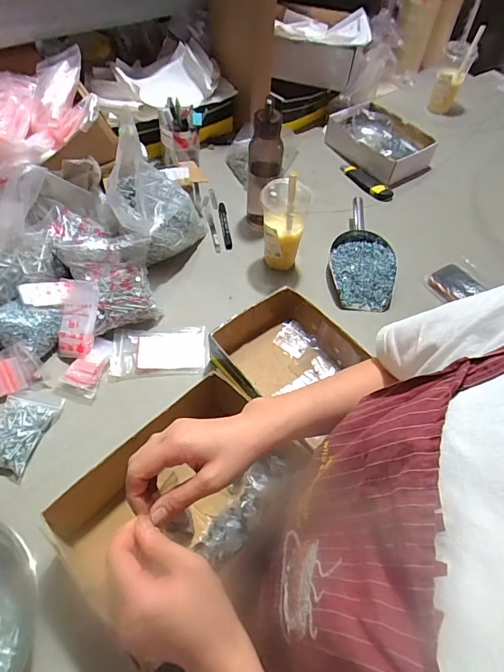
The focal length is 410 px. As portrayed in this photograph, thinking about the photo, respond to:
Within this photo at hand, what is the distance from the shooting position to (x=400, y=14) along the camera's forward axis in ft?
3.761

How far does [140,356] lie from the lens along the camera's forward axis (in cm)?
68.9

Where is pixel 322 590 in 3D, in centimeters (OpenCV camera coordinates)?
(5.2, 18.6, 30.0)

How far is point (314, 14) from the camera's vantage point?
1.099 meters

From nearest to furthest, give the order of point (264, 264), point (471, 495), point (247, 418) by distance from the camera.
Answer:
point (471, 495)
point (247, 418)
point (264, 264)

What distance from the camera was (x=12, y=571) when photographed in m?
0.502

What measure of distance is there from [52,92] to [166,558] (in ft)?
2.625

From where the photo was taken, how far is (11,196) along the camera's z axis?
67.0 cm

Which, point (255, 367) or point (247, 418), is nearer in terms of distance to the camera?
point (247, 418)

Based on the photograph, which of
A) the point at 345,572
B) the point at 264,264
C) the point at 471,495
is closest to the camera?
the point at 471,495

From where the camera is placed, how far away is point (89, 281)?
0.693m

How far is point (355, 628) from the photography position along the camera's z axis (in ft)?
0.815

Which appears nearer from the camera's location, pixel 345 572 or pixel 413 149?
pixel 345 572

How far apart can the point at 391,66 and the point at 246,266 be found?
832 mm

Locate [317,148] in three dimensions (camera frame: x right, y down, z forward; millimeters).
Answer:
(168, -484, 1062)

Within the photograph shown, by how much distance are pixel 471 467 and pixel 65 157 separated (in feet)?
2.528

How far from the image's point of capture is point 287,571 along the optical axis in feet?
1.183

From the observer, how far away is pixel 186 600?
1.033 ft

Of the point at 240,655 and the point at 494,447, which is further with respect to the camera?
the point at 240,655

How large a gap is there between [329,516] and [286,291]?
0.433 metres

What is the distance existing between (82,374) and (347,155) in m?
0.847

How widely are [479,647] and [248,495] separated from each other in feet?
1.235

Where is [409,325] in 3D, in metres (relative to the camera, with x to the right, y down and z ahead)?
(0.161, -0.010, 0.422)
